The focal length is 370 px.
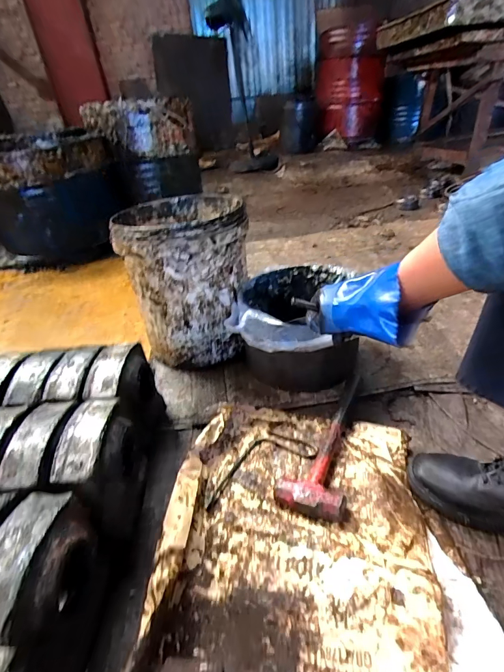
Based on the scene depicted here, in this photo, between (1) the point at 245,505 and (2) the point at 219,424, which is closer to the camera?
(1) the point at 245,505

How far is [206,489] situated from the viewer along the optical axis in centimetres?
63.3

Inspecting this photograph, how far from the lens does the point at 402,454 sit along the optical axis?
25.47 inches

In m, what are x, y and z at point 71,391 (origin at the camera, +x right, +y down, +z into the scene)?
(-0.302, 0.092, 0.621)

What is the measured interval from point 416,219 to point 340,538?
138.7 centimetres

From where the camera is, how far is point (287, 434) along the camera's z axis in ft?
2.368

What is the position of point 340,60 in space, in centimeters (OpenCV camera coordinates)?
(48.2, -149.3, 200.6)

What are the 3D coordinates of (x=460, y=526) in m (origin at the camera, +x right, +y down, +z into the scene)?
(0.311, 0.285, 0.553)

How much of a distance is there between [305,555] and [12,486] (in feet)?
1.337

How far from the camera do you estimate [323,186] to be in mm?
2064

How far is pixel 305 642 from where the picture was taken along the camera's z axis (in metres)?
0.451

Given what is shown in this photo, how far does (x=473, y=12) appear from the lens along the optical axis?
124.8 cm

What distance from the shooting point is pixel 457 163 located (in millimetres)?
1798

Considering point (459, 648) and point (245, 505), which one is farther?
point (245, 505)

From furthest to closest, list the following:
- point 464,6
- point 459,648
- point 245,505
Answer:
1. point 464,6
2. point 245,505
3. point 459,648

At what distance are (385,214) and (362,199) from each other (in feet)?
0.802

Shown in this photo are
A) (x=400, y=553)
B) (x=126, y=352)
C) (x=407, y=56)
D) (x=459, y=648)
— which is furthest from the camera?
(x=407, y=56)

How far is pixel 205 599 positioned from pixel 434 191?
1.835m

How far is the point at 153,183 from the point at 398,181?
1.255m

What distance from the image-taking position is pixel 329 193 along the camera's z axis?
1932 mm

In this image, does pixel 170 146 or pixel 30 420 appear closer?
pixel 30 420

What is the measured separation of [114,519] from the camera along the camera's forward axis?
1.735 feet

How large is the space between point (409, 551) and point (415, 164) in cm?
209.4
